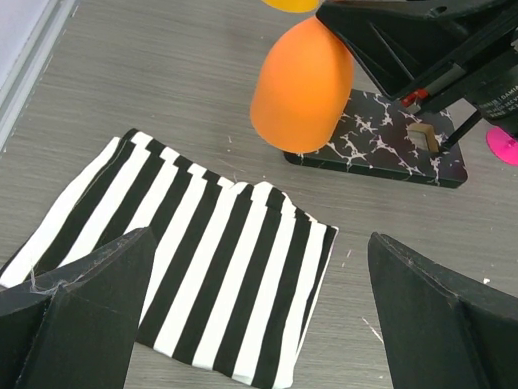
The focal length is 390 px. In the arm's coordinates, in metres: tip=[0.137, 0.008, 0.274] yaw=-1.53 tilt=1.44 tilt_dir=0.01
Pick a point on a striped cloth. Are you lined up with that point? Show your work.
Striped cloth: pixel (242, 257)
Going straight down, the gripper lands at: (203, 352)
Error right in the image ~ 0.033 m
Error up in the image ~ 0.098 m
Image right, in the arm's axes = (cos(yaw), sin(yaw)) = (cos(-1.53), sin(-1.53)) = (0.041, -0.999)
Image up, in the arm's axes = (-sin(yaw), cos(yaw)) = (0.999, 0.041)
Move = error right * image right + error up * image up = 0.033 * (0.041, -0.999) + 0.098 * (0.999, 0.041) = (0.099, -0.029) m
New position = tip + move = (0.137, 0.008) + (0.099, -0.029) = (0.236, -0.021) m
Distance to move = sqrt(0.099**2 + (-0.029)**2) = 0.103 m
Lined up (within 0.02 m)? 0.103 >= 0.02, so no
